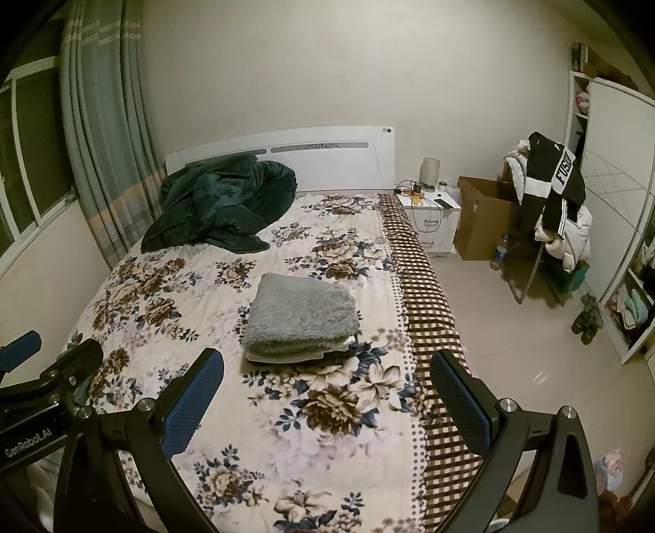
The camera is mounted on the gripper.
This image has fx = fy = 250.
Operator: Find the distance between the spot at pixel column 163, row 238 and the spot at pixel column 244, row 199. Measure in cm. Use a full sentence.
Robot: The actual distance between the spot at pixel column 163, row 238 and the spot at pixel column 244, row 199 is close to 43.8 cm.
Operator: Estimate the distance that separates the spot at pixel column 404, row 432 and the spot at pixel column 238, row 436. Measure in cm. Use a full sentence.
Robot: The vector from the spot at pixel column 404, row 432 to the spot at pixel column 238, row 436 has a length of 34.9 cm.
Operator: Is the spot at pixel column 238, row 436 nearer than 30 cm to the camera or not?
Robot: no
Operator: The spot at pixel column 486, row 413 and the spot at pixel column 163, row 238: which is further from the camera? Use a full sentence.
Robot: Of the spot at pixel column 486, row 413 and the spot at pixel column 163, row 238, the camera is farther from the spot at pixel column 163, row 238.
